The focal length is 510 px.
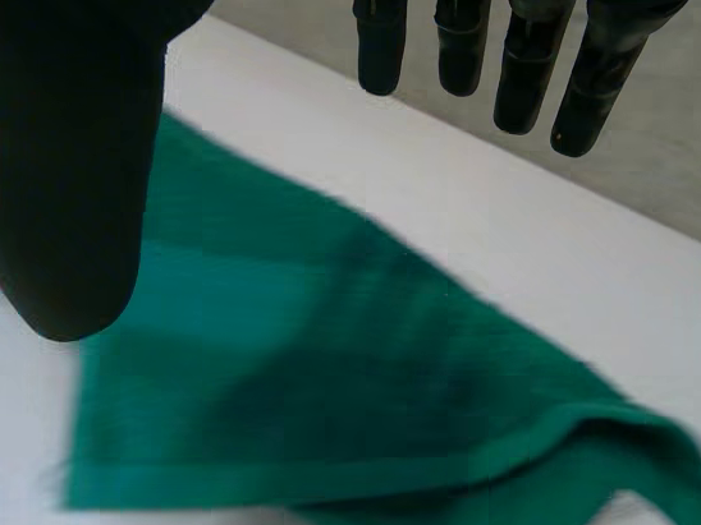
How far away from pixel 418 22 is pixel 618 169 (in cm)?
30.8

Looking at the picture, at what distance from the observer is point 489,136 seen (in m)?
0.652

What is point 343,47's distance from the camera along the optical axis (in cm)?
71.0

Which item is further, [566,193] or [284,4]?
[284,4]

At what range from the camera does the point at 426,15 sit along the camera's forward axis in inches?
25.05

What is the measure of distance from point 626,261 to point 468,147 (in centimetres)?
22.4

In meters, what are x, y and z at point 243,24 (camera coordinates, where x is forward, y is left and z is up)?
(0.782, 0.164, 0.367)

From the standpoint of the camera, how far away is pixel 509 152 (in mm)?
642

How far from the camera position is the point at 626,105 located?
0.561 meters

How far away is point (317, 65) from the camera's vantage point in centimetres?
71.2

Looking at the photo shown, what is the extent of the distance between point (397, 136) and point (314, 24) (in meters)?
0.263

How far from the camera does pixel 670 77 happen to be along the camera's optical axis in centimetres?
53.1

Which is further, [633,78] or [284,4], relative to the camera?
[284,4]

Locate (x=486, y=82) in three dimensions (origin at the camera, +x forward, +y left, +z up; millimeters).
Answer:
(627, -171, 225)

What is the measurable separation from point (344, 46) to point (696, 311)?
1.779ft

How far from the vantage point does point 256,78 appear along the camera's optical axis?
0.602 meters

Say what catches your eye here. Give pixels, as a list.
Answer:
- flat towel [340,390]
